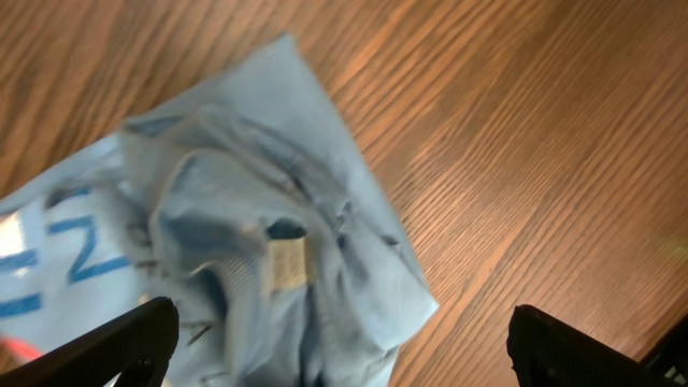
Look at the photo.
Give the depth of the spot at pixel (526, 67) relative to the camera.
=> 21.8 centimeters
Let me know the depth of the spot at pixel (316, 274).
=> 19.7 centimeters
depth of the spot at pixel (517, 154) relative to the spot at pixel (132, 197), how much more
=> 6.6 centimeters
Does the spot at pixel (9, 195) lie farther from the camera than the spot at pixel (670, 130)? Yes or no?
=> no
